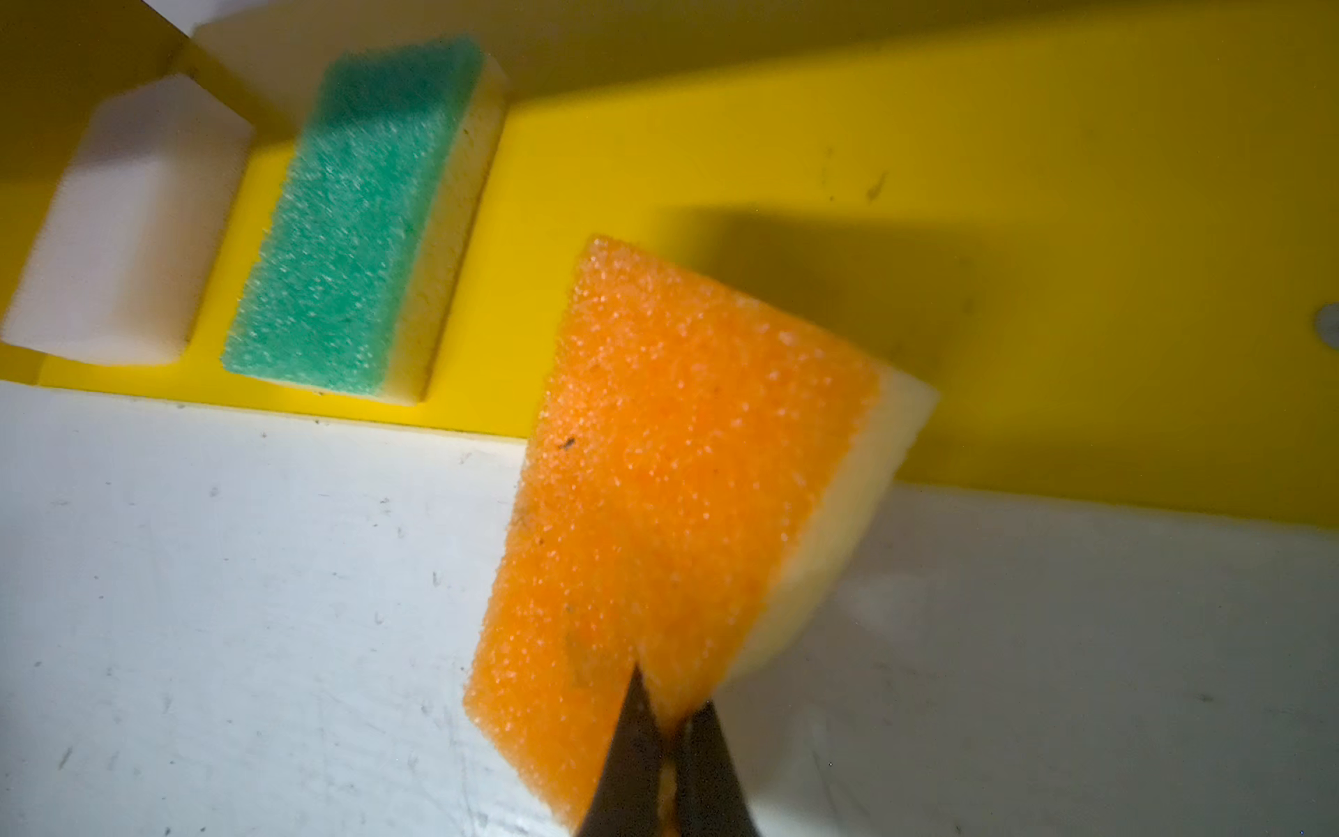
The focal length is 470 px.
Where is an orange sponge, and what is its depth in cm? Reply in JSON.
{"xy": [722, 437], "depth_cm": 8.0}
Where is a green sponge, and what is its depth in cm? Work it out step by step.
Pixel: (341, 309)
Endpoints: (318, 389), (418, 45)
Apparent size = sqrt((418 - 318)**2 + (389 - 45)**2) = 358 px
Physical size ~ 11.3 cm
Depth = focal length * physical size / apparent size = 470 * 11.3 / 358 = 14.8 cm
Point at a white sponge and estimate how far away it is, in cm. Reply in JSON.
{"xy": [127, 169], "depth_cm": 19.1}
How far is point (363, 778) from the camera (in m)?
0.142
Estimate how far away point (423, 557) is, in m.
0.153
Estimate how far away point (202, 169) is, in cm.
19.9
